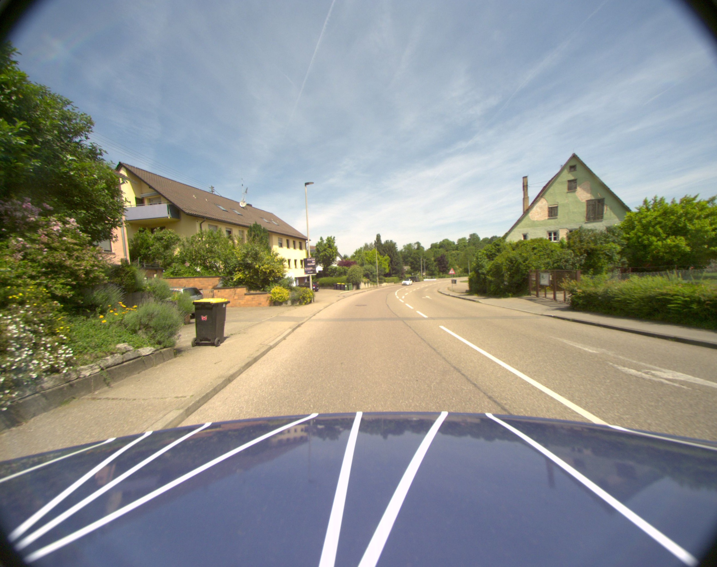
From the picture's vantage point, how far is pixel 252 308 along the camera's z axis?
1599 centimetres

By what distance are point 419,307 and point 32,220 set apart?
49.1 ft

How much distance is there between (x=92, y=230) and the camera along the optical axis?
19.2ft

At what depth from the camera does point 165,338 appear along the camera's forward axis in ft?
15.5

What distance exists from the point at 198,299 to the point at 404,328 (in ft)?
31.5

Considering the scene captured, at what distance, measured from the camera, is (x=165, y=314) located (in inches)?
190

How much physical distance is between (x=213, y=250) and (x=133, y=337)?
1479 cm

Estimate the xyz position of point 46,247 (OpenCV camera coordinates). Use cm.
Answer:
(-511, -64, 411)

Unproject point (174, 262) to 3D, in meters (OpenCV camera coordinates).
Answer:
(-13.40, -1.69, 18.23)

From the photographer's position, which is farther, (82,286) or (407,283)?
(407,283)

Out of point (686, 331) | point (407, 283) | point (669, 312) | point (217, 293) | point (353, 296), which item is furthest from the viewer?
point (407, 283)

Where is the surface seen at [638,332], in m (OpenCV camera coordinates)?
(7.53, 1.23, 6.79)

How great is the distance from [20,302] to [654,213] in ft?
91.9

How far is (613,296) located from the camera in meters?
8.74

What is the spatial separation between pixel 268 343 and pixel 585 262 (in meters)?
20.3

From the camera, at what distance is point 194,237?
18.0m

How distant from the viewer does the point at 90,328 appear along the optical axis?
184 inches

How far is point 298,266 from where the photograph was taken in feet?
124

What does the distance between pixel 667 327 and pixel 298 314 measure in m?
12.8

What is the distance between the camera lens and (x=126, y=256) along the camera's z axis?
15.8 meters

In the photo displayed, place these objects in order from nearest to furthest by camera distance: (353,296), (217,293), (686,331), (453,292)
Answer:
(686,331) → (217,293) → (353,296) → (453,292)

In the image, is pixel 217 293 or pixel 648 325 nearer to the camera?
pixel 648 325

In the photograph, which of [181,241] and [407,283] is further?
[407,283]
